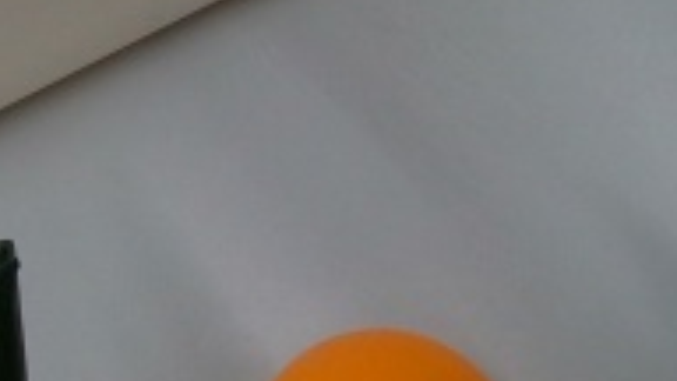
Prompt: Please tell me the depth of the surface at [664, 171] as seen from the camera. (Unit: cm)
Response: roughly 16.3 centimeters

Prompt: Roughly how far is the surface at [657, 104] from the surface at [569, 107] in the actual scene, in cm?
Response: roughly 2.0 centimeters

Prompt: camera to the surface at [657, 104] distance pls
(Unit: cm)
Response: roughly 17.3 centimeters

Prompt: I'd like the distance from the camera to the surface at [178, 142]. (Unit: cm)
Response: roughly 16.9 centimeters

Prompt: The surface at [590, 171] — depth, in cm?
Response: roughly 16.3 centimeters

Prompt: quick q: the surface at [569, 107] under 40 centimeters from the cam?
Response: yes

